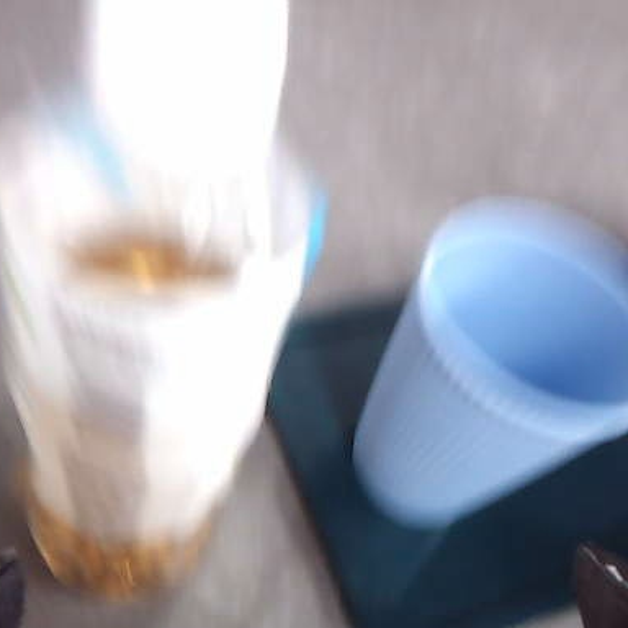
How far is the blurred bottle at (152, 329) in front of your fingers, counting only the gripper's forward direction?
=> about 2 centimeters
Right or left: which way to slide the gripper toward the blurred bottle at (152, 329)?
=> left
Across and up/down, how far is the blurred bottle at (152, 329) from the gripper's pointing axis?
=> left by 3 centimeters, up by 4 centimeters
